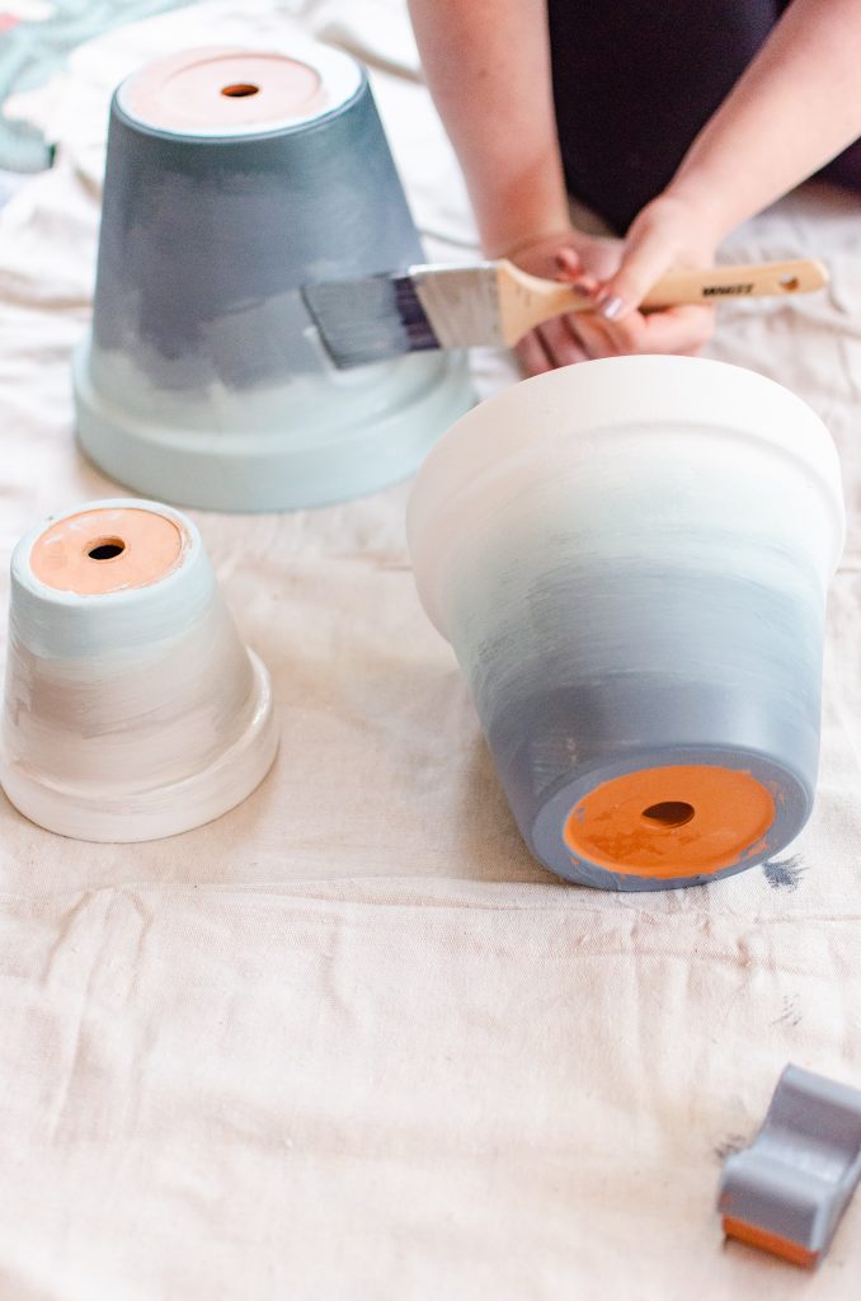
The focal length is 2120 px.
how big is the pot base near [669, 820] lengthwise -> Approx. 11.9 centimeters.
What's your best estimate of how long the wooden brush handle near [666, 292] is? -> Approx. 16.4 centimeters.
The upside-down flower pot near [638, 610]: how wide? -> Approx. 21.7 centimeters.
Do you know how wide the paintbrush near [504, 303] is? -> Approx. 4.1 centimeters.
